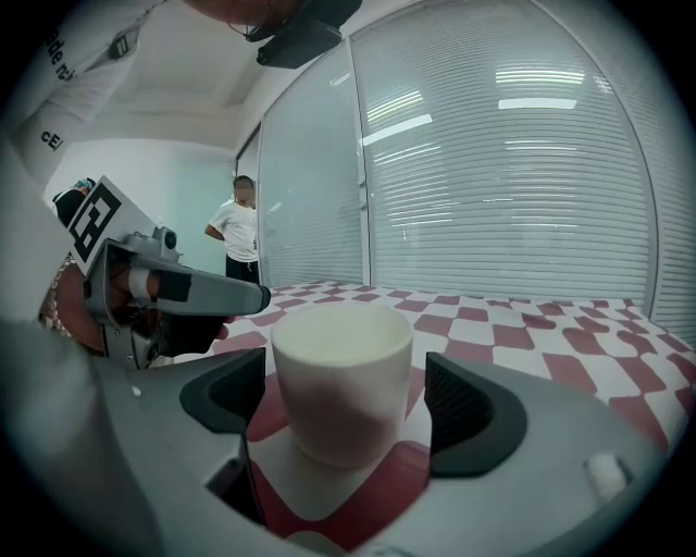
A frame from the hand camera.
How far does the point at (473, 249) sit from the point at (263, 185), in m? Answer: 1.458 m
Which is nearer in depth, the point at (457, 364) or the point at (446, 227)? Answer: the point at (457, 364)
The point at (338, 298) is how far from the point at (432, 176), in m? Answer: 0.498 m
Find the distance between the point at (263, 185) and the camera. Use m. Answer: 1.172 m
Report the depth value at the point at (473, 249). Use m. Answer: 0.415 m
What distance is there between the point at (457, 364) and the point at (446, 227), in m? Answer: 0.523 m
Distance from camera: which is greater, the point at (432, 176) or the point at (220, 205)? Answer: the point at (220, 205)
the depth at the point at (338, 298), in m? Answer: 0.485 m
